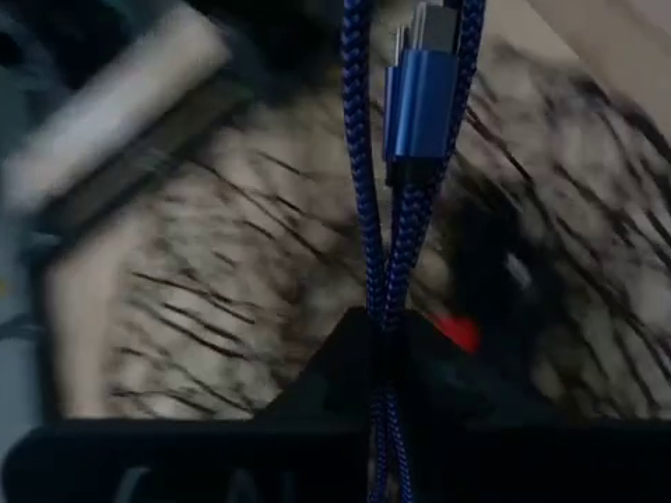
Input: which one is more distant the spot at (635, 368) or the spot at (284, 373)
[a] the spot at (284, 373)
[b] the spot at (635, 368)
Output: [a] the spot at (284, 373)
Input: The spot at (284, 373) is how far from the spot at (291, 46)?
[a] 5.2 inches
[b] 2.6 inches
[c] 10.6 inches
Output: [c] 10.6 inches
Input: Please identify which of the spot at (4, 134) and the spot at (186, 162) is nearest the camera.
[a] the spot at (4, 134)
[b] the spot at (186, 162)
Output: [b] the spot at (186, 162)
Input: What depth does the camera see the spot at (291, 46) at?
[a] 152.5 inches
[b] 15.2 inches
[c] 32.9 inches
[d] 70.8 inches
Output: [b] 15.2 inches
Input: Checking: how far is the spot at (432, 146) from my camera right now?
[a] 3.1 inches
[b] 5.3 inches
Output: [a] 3.1 inches
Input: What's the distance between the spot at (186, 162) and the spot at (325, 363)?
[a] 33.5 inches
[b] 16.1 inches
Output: [b] 16.1 inches
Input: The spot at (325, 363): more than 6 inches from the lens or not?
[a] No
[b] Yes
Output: [a] No
